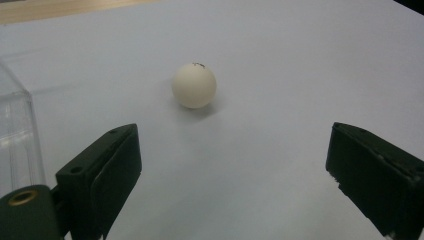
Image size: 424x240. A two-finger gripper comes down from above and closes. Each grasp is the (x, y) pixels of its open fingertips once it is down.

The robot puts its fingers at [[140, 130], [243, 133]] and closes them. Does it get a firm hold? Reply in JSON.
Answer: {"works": false, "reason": "misses"}

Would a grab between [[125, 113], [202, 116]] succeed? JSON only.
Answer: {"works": false, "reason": "slips"}

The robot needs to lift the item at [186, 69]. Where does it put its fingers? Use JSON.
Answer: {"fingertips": [[157, 99], [228, 99]]}

